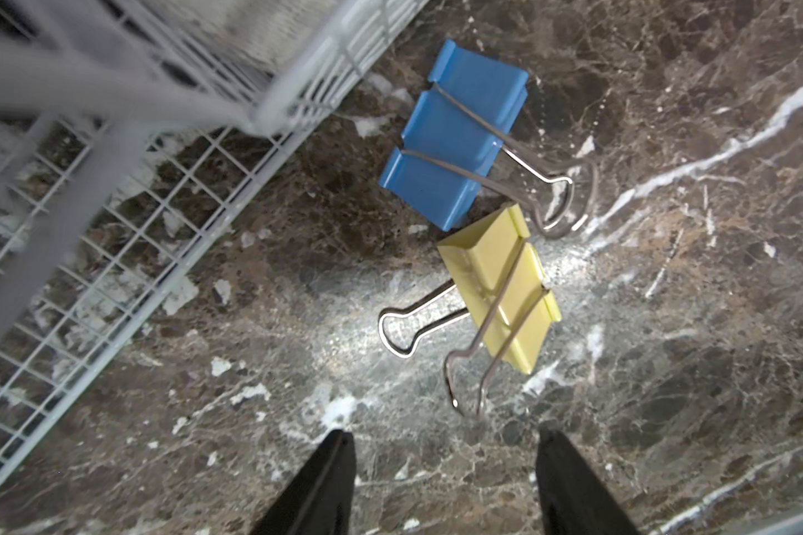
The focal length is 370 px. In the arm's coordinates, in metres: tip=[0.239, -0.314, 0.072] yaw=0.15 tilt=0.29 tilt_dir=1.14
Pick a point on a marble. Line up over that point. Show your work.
Marble: pixel (761, 338)
Spot straight below the gripper: (422, 335)
Offset right in the picture ≈ 0.162 m
Offset up in the picture ≈ -0.013 m
Picture right, in the arm's axes = (cos(yaw), sin(yaw)) = (cos(0.15), sin(0.15)) = (0.989, 0.149)
Picture up, in the arm's axes = (-sin(yaw), cos(yaw)) = (-0.149, 0.989)
Move = offset right * picture right + offset up * picture up = 0.162 * (0.989, 0.149) + (-0.013) * (-0.149, 0.989) = (0.162, 0.011) m
New position = tip + move = (0.239, -0.314) + (0.162, 0.011) = (0.401, -0.303) m
Distance to move = sqrt(0.162^2 + 0.011^2) = 0.162 m
Lined up already (within 0.02 m)? 0.162 >= 0.02, so no
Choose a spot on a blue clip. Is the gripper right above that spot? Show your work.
Blue clip: pixel (456, 137)
Spot straight below the gripper: (422, 335)
Offset right in the picture ≈ 0.010 m
Offset up in the picture ≈ 0.072 m
Picture right, in the arm's axes = (cos(yaw), sin(yaw)) = (cos(0.15), sin(0.15)) = (0.989, 0.149)
Picture up, in the arm's axes = (-sin(yaw), cos(yaw)) = (-0.149, 0.989)
Move = offset right * picture right + offset up * picture up = 0.010 * (0.989, 0.149) + 0.072 * (-0.149, 0.989) = (-0.001, 0.073) m
New position = tip + move = (0.239, -0.314) + (-0.001, 0.073) = (0.238, -0.241) m
Distance to move = sqrt((-0.001)^2 + 0.073^2) = 0.073 m
Lined up (within 0.02 m)? 0.073 >= 0.02, so no
